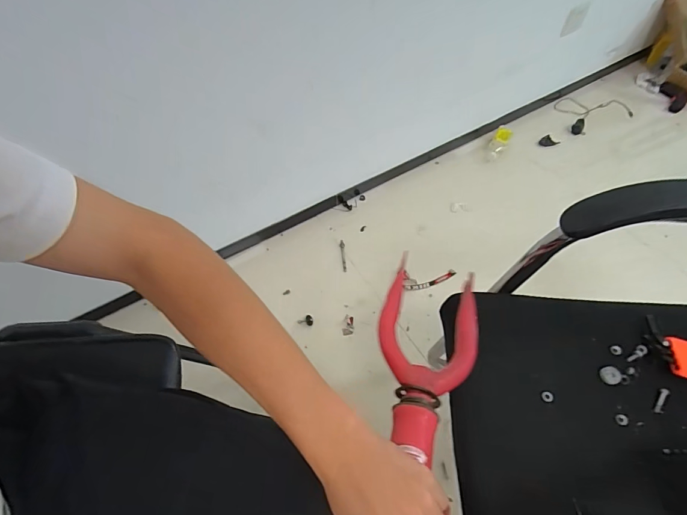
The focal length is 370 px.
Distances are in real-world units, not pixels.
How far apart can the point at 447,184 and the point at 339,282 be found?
0.535 meters

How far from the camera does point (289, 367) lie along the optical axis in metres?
0.308

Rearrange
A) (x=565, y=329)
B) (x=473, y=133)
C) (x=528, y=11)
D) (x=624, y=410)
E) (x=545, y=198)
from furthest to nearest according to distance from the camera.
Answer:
(x=473, y=133), (x=545, y=198), (x=528, y=11), (x=565, y=329), (x=624, y=410)

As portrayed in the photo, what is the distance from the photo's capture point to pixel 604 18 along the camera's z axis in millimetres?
1294

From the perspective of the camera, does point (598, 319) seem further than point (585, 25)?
No

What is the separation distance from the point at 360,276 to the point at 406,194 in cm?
36.7

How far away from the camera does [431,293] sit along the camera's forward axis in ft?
3.509

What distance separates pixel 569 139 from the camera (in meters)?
1.410

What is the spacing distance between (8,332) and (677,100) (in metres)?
2.164

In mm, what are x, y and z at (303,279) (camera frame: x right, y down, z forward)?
(-119, 65, 1106)

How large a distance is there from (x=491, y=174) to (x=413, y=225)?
38.2 cm

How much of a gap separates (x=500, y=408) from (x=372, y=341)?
1.702ft

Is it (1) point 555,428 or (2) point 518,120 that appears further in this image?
(2) point 518,120

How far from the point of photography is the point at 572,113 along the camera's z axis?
1455mm

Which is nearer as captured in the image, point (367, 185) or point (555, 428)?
point (555, 428)

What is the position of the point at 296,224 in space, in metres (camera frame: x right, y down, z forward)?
(-0.154, -0.109, 1.210)

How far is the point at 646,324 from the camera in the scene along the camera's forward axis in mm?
509

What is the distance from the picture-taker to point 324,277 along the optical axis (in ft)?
3.645

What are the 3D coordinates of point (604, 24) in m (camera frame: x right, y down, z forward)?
(0.937, -0.835, 1.329)

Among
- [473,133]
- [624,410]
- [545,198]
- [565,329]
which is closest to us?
[624,410]

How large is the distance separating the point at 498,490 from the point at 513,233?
0.884 m

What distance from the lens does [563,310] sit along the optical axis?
538 millimetres

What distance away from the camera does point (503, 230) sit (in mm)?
1166
